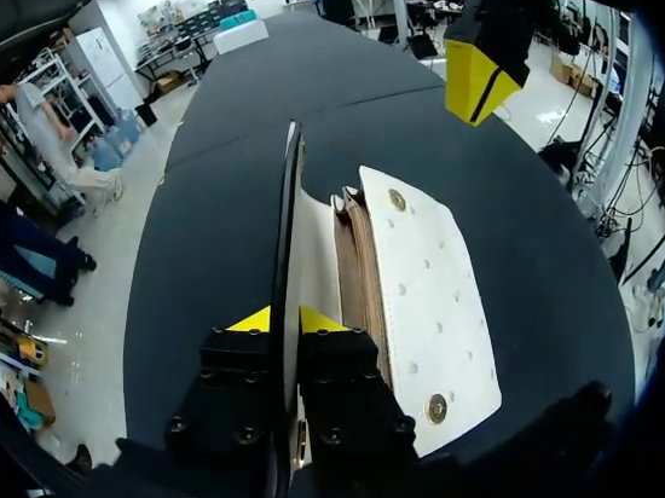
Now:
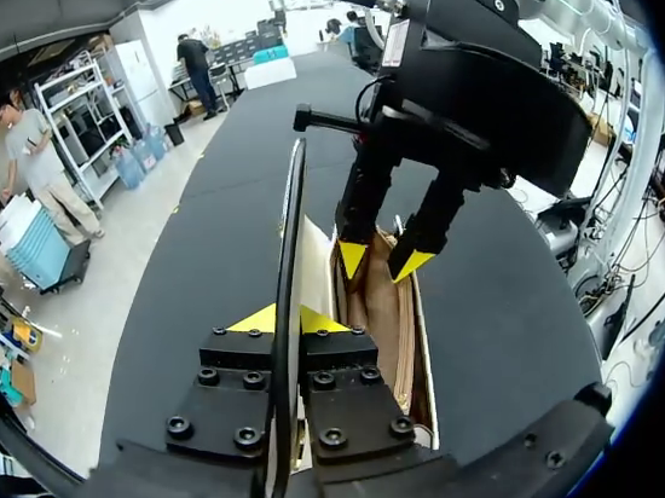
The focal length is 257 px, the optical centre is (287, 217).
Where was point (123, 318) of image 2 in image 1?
[123, 310]
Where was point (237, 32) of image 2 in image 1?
[200, 4]
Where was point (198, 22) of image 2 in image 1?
[159, 0]
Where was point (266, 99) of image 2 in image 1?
[240, 62]
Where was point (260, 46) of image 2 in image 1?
[225, 15]
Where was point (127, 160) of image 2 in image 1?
[102, 148]
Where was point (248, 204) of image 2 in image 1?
[240, 166]
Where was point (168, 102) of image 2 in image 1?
[136, 84]
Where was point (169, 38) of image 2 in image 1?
[130, 20]
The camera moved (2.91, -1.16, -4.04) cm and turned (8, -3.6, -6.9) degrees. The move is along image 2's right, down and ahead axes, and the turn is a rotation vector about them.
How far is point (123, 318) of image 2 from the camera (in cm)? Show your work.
Same point in image 1: (123, 310)
Lens distortion: too large to triangulate
Depth by eye ≈ 139.7 cm
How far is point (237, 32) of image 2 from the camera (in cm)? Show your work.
Same point in image 1: (200, 4)
Lens distortion: too large to triangulate
Depth by eye ≈ 419.5 cm
